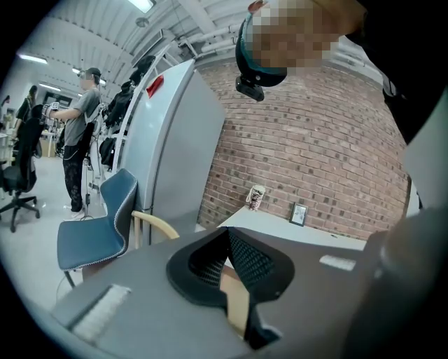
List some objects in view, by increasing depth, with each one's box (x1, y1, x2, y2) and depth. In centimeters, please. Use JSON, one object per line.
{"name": "wooden armrest chair", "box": [132, 210, 179, 249], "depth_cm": 37.6}
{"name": "white refrigerator", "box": [120, 60, 225, 244], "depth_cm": 47.9}
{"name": "small framed picture", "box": [290, 203, 307, 226], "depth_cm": 63.4}

